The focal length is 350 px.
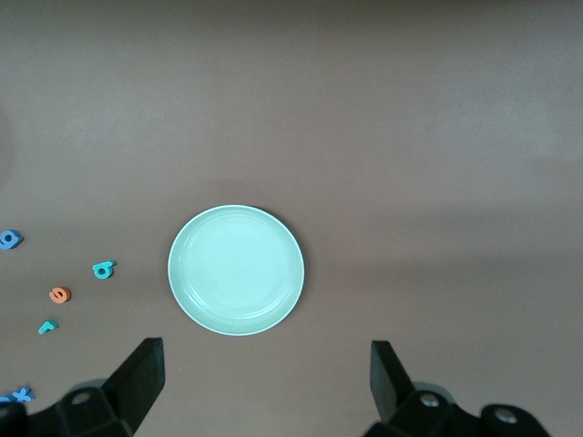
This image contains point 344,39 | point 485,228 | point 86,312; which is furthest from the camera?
point 86,312

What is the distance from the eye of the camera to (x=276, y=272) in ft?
1.743

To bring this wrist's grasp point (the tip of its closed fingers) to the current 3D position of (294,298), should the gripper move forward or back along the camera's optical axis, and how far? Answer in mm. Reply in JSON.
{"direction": "forward", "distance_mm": 358}

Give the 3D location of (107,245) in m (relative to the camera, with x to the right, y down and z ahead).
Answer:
(-0.285, 0.039, 0.535)

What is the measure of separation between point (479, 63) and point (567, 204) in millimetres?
245

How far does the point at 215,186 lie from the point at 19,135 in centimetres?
29.4

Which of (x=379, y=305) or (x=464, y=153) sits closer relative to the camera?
(x=464, y=153)

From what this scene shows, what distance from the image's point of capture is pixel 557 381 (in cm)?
55.8

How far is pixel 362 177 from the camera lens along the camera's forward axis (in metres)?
0.510

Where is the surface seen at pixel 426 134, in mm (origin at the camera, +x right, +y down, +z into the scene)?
(189, -122, 499)

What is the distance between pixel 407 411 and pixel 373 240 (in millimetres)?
436

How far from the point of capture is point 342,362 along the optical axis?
0.560 metres

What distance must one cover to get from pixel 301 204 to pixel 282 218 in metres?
0.035

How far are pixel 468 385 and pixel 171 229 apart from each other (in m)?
0.530

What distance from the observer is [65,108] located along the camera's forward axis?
0.501m

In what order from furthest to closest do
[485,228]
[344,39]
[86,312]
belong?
[86,312], [485,228], [344,39]

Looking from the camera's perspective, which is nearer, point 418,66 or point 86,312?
point 418,66

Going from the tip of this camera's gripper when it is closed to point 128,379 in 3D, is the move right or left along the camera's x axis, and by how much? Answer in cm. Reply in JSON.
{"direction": "left", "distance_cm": 4.4}

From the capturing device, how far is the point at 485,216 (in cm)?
51.7

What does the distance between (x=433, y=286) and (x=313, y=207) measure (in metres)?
0.220

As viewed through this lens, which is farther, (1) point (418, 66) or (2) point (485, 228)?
(2) point (485, 228)

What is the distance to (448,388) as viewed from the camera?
1.848ft

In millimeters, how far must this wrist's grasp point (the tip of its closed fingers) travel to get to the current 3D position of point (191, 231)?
379

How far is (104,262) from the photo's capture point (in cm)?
53.5

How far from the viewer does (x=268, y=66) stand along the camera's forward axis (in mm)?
487

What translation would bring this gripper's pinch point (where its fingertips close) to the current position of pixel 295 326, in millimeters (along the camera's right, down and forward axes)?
(14, 107, 388)

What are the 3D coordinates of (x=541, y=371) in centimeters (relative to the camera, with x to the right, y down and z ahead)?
(39.5, 24.2, 55.6)
